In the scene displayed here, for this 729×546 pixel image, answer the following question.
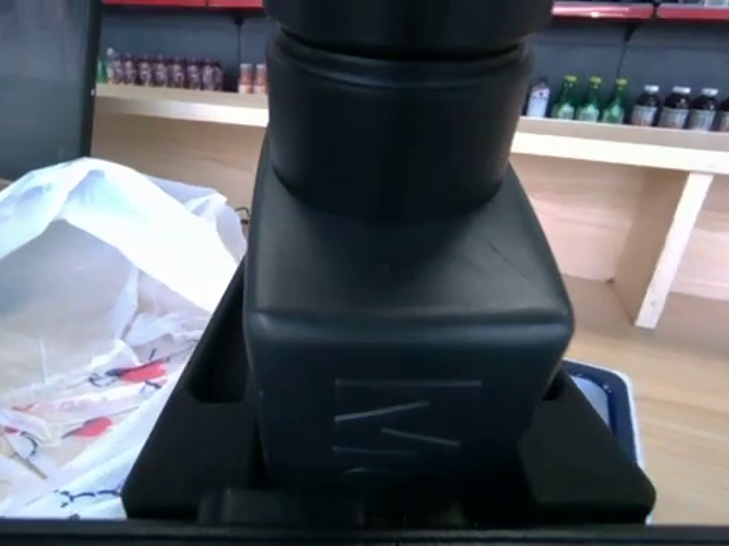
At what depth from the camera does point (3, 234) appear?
0.376 metres

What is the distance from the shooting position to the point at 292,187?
0.066 metres

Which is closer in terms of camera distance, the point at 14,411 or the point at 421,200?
the point at 421,200

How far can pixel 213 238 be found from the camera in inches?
15.19

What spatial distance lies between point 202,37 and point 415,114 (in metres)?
2.509

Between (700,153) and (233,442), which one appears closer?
(233,442)

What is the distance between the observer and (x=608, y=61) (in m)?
1.831

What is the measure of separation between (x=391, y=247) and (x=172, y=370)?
14.83 inches

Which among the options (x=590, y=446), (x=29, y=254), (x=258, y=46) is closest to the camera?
(x=590, y=446)

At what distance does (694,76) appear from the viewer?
5.877ft

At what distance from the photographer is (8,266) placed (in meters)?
0.409

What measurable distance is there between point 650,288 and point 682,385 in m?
0.103

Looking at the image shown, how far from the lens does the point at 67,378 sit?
373mm

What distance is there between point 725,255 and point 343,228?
0.638 meters

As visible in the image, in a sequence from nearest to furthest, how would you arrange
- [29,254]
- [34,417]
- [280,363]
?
[280,363] → [34,417] → [29,254]

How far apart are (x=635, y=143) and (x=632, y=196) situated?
11.0 centimetres

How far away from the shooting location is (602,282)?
23.71 inches

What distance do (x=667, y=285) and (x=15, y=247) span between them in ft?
1.978

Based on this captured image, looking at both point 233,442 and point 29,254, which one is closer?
point 233,442

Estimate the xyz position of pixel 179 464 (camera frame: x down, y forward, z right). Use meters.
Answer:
(0.028, 0.069, -0.027)

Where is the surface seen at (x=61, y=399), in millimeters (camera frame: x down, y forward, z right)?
(96, 352, -228)

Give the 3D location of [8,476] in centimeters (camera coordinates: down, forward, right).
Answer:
(12.3, 27.9, -21.4)

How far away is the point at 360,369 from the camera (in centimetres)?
5.7
